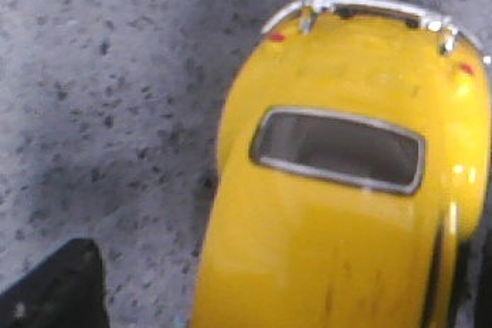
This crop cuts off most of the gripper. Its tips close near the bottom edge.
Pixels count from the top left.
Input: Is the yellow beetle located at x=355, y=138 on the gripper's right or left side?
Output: right
